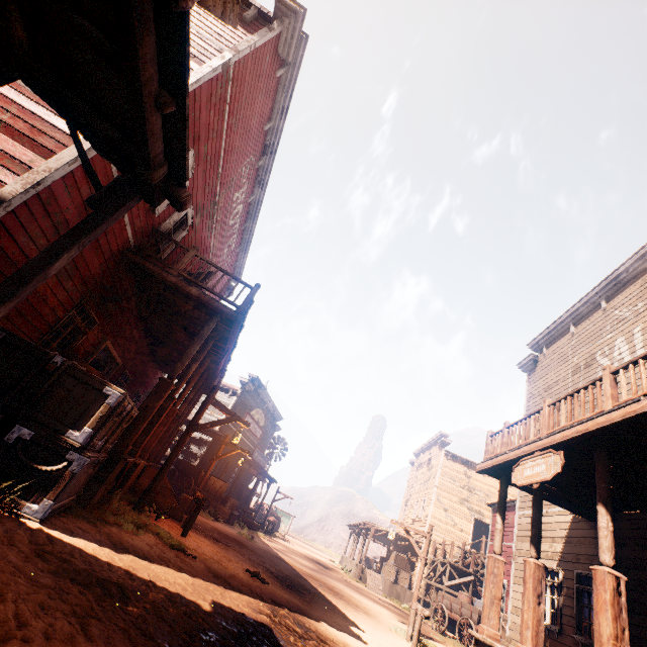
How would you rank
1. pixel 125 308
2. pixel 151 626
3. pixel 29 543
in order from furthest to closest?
1. pixel 125 308
2. pixel 29 543
3. pixel 151 626

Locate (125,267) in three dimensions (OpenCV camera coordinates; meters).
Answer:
(-5.10, -1.45, 8.35)

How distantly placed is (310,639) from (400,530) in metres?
30.9

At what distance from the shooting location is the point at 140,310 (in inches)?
414

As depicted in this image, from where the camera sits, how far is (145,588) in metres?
3.80

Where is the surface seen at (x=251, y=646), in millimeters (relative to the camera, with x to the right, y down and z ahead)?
(-826, 3690, 3695)

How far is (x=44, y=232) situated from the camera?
5.38 meters

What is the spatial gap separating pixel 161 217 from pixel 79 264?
2.64 m

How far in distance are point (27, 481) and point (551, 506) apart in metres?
14.0

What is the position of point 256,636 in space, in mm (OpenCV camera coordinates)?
(-839, 3903, 4035)

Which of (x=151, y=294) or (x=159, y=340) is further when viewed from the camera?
(x=159, y=340)

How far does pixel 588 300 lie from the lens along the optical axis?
12898 mm

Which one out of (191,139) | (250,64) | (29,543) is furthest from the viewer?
(250,64)

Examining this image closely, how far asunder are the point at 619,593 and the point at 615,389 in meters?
3.20

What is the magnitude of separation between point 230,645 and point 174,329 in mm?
8864

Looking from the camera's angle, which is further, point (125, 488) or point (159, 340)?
point (159, 340)

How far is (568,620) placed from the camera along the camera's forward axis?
28.7ft

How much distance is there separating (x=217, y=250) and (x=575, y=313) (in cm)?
1577

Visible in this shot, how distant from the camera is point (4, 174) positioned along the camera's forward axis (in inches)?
181

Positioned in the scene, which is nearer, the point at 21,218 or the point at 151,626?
the point at 151,626

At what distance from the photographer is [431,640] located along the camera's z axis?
11.6 m

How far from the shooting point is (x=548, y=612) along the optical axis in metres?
9.54

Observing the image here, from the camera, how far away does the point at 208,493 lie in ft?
52.2
